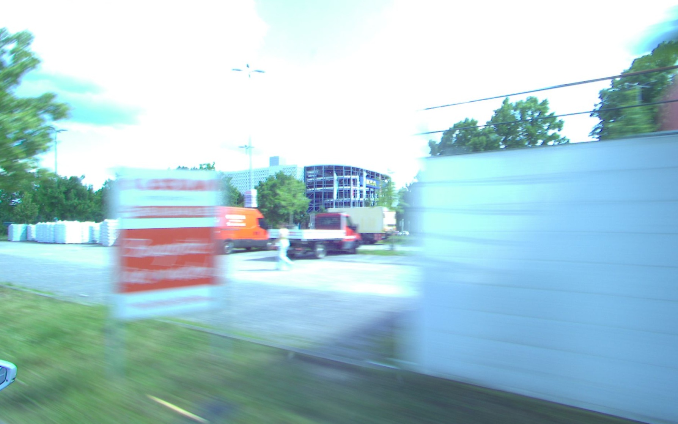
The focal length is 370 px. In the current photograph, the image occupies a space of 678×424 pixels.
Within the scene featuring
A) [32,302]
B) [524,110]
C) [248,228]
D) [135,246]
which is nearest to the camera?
[524,110]

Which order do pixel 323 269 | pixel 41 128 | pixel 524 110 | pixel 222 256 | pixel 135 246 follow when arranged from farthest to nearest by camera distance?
pixel 323 269 → pixel 41 128 → pixel 222 256 → pixel 135 246 → pixel 524 110

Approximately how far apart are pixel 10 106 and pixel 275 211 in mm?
41476

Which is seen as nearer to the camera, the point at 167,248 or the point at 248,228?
the point at 167,248

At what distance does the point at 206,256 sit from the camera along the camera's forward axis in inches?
132

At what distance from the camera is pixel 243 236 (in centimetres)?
2180

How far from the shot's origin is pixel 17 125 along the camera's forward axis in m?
6.76

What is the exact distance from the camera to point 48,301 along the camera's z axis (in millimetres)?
6161

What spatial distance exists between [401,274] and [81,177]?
4428 centimetres

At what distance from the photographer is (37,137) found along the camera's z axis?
7107 millimetres

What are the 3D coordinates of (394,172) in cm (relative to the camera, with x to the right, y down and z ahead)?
(321, -215, 2139)

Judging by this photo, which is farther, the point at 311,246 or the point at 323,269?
the point at 311,246

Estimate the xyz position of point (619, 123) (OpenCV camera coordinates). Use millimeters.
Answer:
(12060, -3669, 15862)

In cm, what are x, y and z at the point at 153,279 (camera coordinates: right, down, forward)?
(-154, 54, 312)

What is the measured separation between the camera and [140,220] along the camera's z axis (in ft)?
10.1

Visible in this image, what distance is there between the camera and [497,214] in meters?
2.84

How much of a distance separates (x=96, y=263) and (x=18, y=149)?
9.96 m

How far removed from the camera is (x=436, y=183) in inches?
122

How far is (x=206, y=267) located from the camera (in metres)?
3.36

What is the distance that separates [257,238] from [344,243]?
5.99 m

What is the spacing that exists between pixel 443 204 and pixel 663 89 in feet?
5.05

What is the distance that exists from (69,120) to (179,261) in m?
7.31

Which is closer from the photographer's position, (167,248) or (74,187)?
(167,248)
